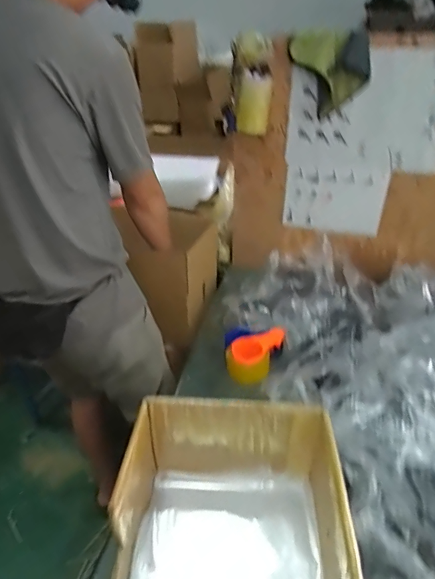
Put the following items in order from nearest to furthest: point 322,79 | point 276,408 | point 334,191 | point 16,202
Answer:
point 276,408
point 16,202
point 322,79
point 334,191

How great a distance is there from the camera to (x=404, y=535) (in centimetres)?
60.1

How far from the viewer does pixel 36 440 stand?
1.743 meters

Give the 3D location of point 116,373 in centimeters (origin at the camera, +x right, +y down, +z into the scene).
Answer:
(-23.8, 19.8, 98.6)

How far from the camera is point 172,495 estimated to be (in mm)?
757

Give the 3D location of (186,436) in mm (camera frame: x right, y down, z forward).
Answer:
(-53, 251, 714)

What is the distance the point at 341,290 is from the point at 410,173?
0.367 metres

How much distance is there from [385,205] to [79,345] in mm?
921

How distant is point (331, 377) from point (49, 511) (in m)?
1.258

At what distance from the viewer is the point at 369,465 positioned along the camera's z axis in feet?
2.188

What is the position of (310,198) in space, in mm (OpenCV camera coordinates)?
(284, -280, 1280)

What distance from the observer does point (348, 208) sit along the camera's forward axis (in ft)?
4.124

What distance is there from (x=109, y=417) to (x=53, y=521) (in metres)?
0.452

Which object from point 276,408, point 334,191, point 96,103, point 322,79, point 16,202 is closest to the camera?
point 276,408

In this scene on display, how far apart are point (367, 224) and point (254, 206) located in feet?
1.157

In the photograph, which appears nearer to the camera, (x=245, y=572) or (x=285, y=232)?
(x=245, y=572)

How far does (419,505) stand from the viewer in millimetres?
605

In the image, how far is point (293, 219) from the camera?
1.327m

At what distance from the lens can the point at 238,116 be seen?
3.792 ft

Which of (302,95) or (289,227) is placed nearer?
(302,95)

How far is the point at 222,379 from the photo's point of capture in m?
1.023

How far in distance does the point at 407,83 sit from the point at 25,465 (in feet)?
6.028
